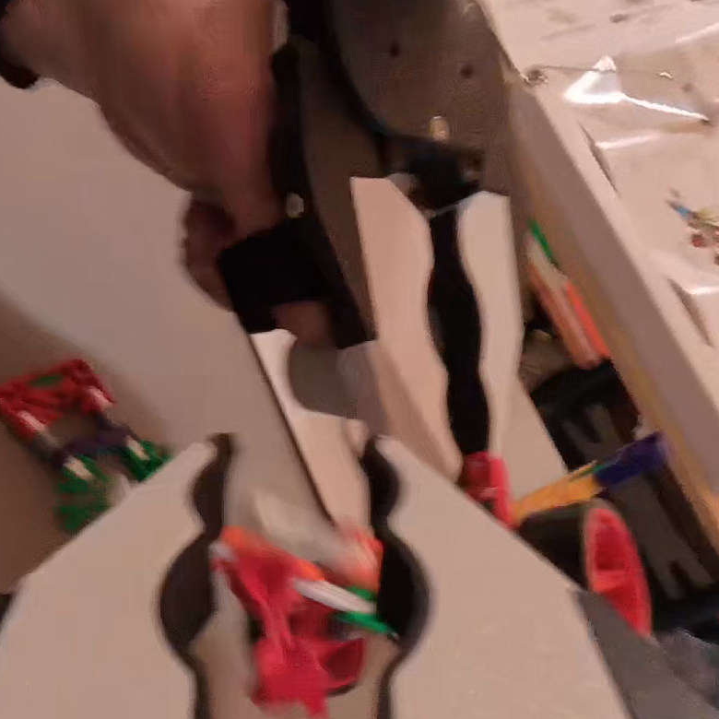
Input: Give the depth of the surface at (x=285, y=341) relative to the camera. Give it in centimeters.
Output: Somewhere near 43.9 cm.
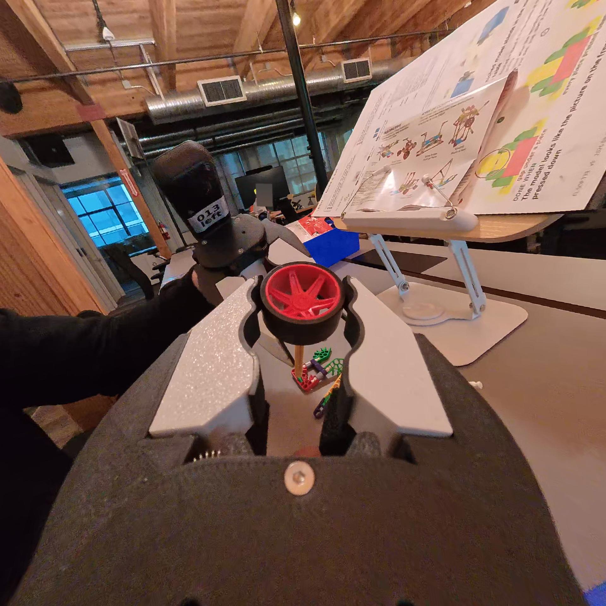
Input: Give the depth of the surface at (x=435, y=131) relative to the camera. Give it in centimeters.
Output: Somewhere near 31.2 cm.
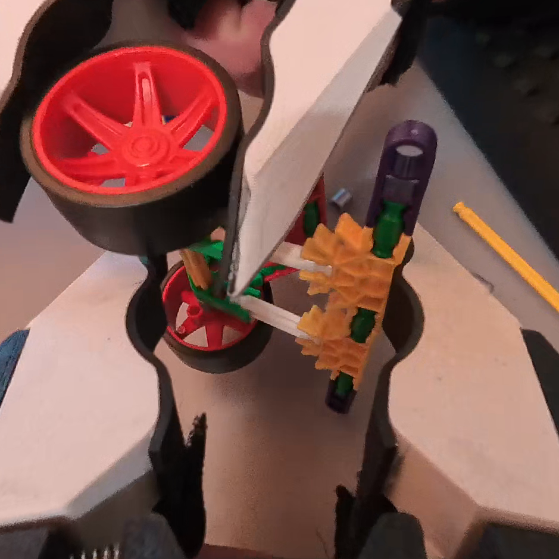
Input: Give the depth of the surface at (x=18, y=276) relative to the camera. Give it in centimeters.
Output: Somewhere near 24.8 cm.
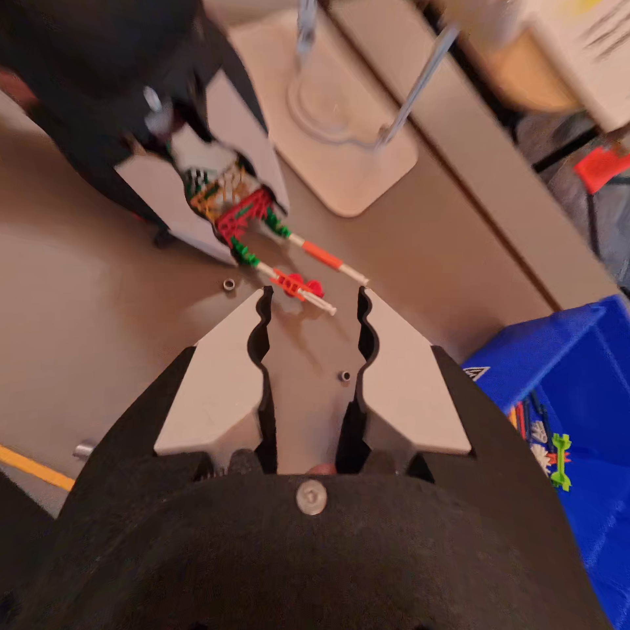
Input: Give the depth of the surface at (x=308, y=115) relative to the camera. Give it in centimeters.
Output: Somewhere near 28.3 cm.
